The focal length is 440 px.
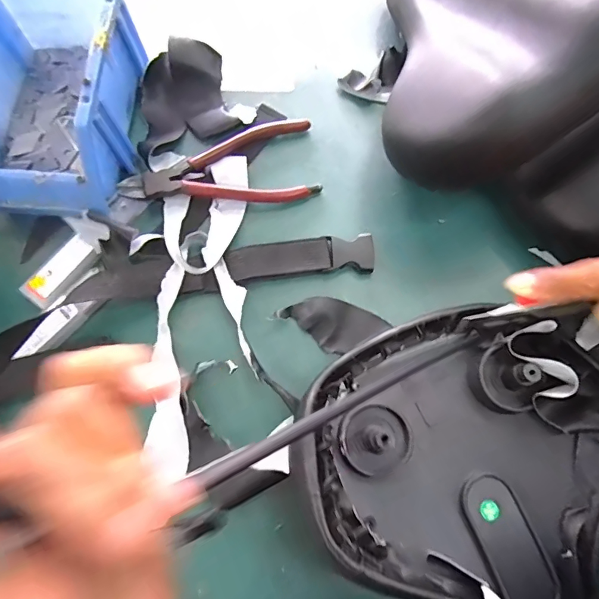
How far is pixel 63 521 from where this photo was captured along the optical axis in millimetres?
111

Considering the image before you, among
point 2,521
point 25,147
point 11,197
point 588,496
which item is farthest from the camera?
point 25,147

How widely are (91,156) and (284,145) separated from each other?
0.493 ft

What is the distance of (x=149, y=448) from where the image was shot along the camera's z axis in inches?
11.08

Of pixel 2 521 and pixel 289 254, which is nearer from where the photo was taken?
pixel 2 521

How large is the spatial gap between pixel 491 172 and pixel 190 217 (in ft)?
0.711

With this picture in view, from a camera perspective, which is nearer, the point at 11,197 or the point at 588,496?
the point at 588,496

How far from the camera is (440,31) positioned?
0.304 metres

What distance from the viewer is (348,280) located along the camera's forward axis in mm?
333

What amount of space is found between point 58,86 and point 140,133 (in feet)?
0.284

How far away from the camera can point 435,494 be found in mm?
245

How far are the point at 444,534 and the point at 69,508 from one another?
200 mm

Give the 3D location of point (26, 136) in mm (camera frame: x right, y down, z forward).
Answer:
(-227, -136, 366)

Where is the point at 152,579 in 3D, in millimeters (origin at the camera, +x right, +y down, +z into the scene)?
(-51, 97, 153)

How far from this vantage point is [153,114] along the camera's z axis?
37.4 cm

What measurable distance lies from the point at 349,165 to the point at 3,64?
0.980 feet

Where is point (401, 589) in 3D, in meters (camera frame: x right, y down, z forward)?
(0.049, 0.140, 0.212)

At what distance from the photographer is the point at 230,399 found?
0.300 m

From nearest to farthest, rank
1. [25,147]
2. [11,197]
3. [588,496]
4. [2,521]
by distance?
[2,521] → [588,496] → [11,197] → [25,147]

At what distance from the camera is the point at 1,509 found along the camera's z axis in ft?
0.351

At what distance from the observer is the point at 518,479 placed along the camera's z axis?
24.8 cm

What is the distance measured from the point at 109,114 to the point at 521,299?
29.9 cm

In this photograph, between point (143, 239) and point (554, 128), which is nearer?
point (554, 128)
